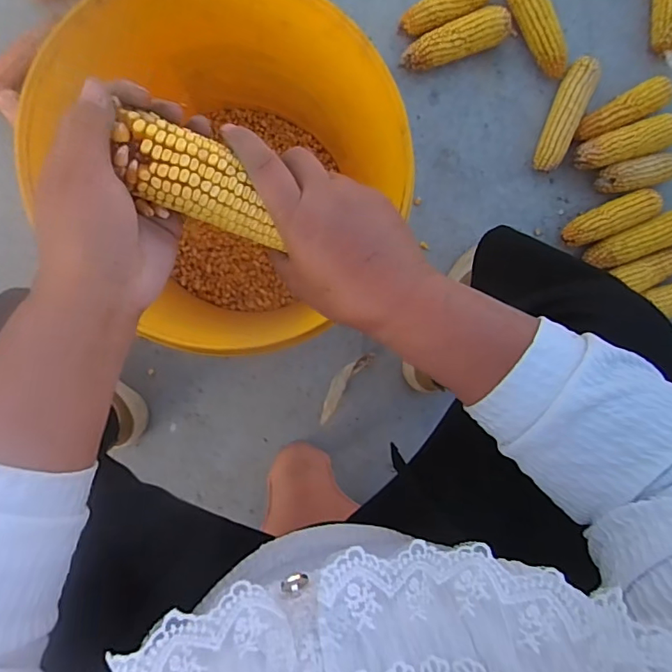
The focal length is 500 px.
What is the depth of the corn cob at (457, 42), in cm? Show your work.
Edges: (401, 64), (511, 16)
True span ≈ 17.7 cm
Apparent span = √((511 - 401)² + (64 - 16)²) = 120 px
Distance from the camera = focal length · true span / apparent span = 500 · 17.7 / 120 = 73.8 cm
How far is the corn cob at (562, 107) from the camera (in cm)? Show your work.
Edges: (590, 56), (539, 172)
True span ≈ 19.3 cm
Apparent span = √((590 - 539)² + (172 - 56)²) = 127 px
Distance from the camera = focal length · true span / apparent span = 500 · 19.3 / 127 = 76.0 cm
